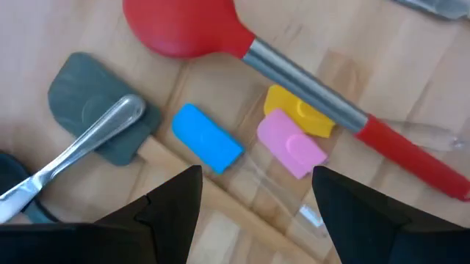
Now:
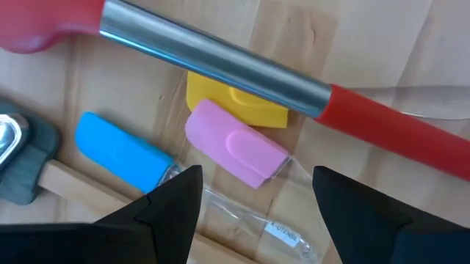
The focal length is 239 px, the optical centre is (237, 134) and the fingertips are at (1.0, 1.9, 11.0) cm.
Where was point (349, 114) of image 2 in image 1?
[377, 134]
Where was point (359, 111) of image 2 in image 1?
[383, 133]
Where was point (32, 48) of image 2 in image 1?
[177, 53]
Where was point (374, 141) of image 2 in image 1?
[387, 154]
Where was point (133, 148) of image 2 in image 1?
[217, 135]
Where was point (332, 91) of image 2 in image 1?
[368, 118]
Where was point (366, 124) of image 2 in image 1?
[386, 142]
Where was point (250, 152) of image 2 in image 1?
[301, 151]
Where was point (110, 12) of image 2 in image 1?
[255, 48]
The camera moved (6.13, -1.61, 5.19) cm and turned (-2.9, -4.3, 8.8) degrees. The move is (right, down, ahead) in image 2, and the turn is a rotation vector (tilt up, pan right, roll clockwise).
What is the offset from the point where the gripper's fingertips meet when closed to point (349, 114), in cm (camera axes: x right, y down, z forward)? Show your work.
In image 1: (377, 134)
Lens distortion: small
With the camera's turn undone = (377, 134) rotated by (2.9, 4.3, -8.8) degrees = (400, 98)
Disparity in x = 400 - 349 = 51 px
Pixels from centre = 400 - 237 = 163 px
Depth = (focal length * move right - pixels from centre * move ahead) / disparity = (239 * 6.13 - 163 * 5.19) / 51 = (1465.07 - 845.97) / 51 = 619.1 / 51 = 12.1 cm
Right of the camera = (x - centre x) * depth / focal length = (349 - 237) * 12.1 / 239 = 5.7 cm
Down from the camera = (y - centre y) * depth / focal length = (114 - 134) * 12.1 / 239 = -1.0 cm
Offset = (right, down, depth) - fingertips = (5.7, -1.0, 12.1) - (1.0, 1.9, 11.0) = (4.7, -2.9, 1.1) cm
Would closing now pinch that exact spot? no
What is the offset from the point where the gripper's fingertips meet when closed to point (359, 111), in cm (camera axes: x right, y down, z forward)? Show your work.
In image 1: (383, 133)
Lens distortion: small
With the camera's turn undone = (383, 133) rotated by (2.9, 4.3, -8.8) degrees = (406, 96)
Disparity in x = 406 - 359 = 47 px
Pixels from centre = 406 - 237 = 169 px
Depth = (focal length * move right - pixels from centre * move ahead) / disparity = (239 * 6.13 - 169 * 5.19) / 47 = (1465.07 - 877.11) / 47 = 587.96 / 47 = 12.5 cm
Right of the camera = (x - centre x) * depth / focal length = (359 - 237) * 12.5 / 239 = 6.4 cm
Down from the camera = (y - centre y) * depth / focal length = (111 - 134) * 12.5 / 239 = -1.2 cm
Offset = (right, down, depth) - fingertips = (6.4, -1.2, 12.5) - (1.0, 1.9, 11.0) = (5.4, -3.1, 1.5) cm
Would closing now pinch that exact spot? no
